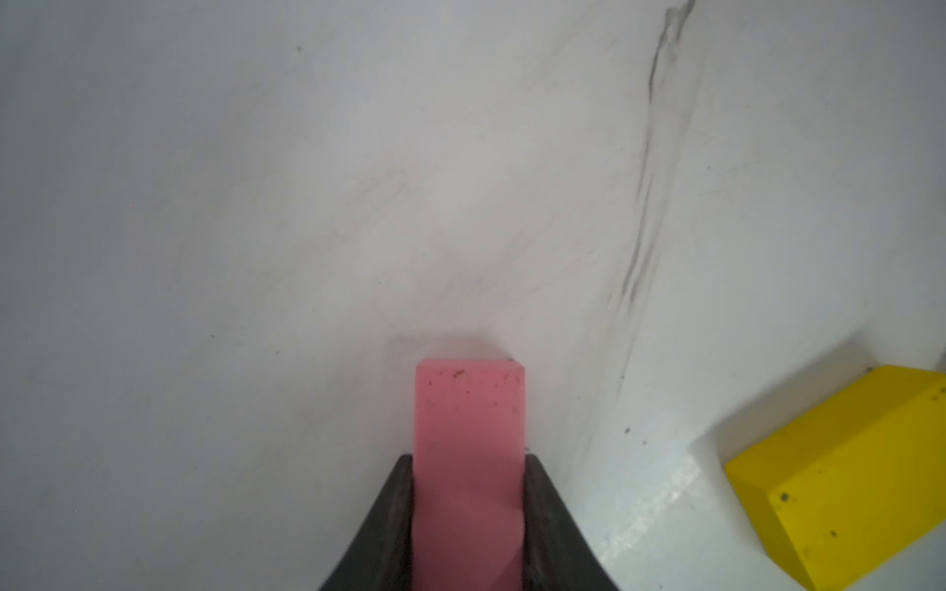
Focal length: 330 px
The yellow oblong block @ <839, 487>, left of the hand or right of it? Answer in a sentence.
Compared with the jaws, the yellow oblong block @ <839, 487> is off to the right.
What distance lies between the pink block @ <468, 528> and the tips of the gripper, in inches? Answer in a sentence.
The gap from the gripper tips to the pink block @ <468, 528> is around 0.5 in.
